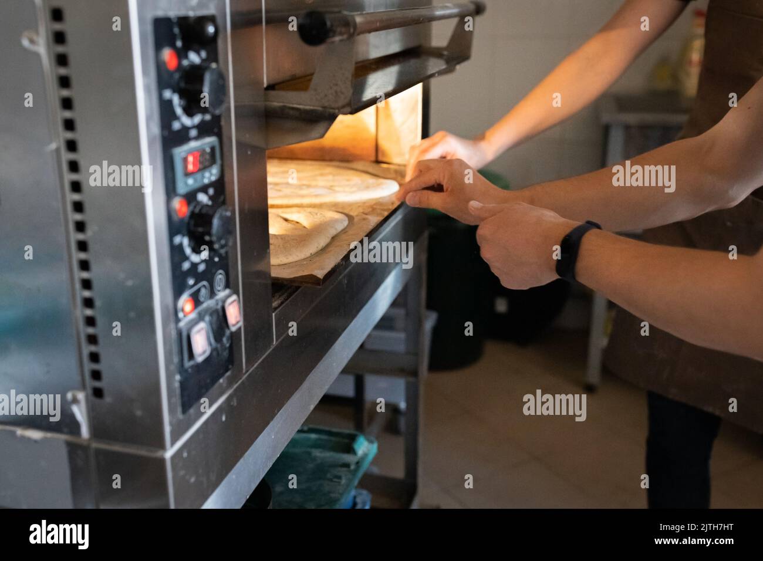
### From the image, estimate how long the oven control panel at (196,202) really is. I need it in m. Format: JSON
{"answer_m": 0.41}

### Estimate the physical length of the plastic bottle at (692,57) from the picture. I need it in m. Format: JSON
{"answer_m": 0.24}

### Estimate the camera's range to the oven control panel at (196,202). I need it in m. Format: JSON
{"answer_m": 1.27}

